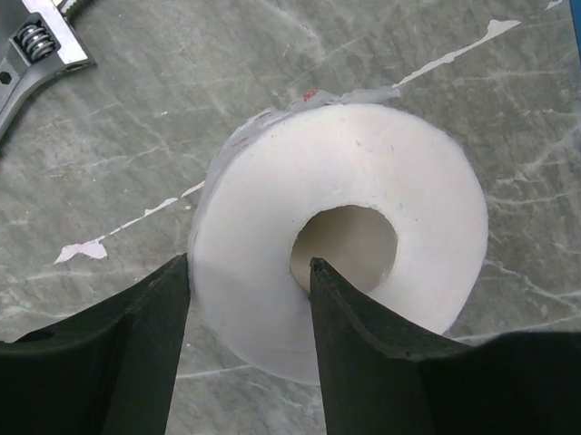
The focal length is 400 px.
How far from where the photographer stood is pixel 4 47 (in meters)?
0.199

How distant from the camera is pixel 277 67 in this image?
0.236 m

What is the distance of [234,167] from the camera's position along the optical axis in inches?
5.21

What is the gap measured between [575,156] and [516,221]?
0.058 metres

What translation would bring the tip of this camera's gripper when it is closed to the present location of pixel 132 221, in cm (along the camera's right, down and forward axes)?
(-8.4, -1.5, 9.3)

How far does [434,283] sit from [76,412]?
0.130 meters

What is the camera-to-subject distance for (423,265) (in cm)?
15.2

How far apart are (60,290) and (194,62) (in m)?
0.167

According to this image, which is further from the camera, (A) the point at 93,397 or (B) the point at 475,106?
(B) the point at 475,106

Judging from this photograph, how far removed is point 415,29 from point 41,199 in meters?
0.252

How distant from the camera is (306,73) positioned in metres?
0.240

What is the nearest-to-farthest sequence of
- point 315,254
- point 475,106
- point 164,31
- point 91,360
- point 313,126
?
1. point 91,360
2. point 313,126
3. point 315,254
4. point 164,31
5. point 475,106

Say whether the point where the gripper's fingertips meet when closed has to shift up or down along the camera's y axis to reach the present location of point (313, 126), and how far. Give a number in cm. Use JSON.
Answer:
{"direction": "up", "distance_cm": 4.9}

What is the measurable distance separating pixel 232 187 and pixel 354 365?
78 millimetres

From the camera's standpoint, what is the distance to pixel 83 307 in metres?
0.248

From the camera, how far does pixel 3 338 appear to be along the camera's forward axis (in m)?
0.244

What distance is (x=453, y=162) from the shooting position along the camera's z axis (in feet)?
0.476

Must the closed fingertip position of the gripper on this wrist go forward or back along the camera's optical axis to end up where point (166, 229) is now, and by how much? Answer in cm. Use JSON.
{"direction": "forward", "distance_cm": 9.8}

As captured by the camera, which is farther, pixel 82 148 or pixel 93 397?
pixel 82 148

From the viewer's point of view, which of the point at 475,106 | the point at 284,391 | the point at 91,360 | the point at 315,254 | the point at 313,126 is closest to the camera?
the point at 91,360

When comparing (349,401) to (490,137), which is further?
(490,137)

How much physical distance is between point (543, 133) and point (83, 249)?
311 mm

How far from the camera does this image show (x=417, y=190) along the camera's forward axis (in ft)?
0.476

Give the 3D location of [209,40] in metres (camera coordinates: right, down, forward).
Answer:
(-0.048, -0.104, 0.226)

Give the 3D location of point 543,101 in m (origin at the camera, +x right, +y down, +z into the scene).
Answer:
(0.166, -0.077, 0.269)

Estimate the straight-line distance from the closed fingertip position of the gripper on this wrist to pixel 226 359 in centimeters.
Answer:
15.1

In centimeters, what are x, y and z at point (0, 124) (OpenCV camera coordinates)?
(-16.3, -5.2, 20.7)
